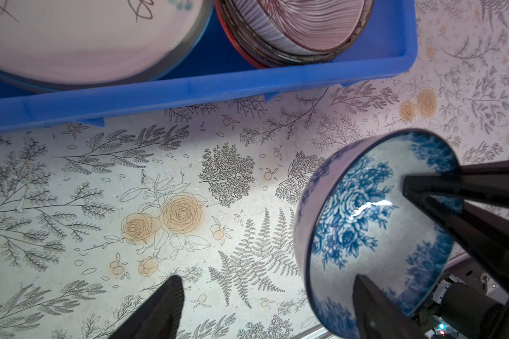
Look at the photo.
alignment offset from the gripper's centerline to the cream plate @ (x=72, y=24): Left 0.140 meters / up 0.103 meters
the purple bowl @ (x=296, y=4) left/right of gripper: Right
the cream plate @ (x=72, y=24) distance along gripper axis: 0.121 meters
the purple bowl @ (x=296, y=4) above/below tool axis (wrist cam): Up 0.120 meters
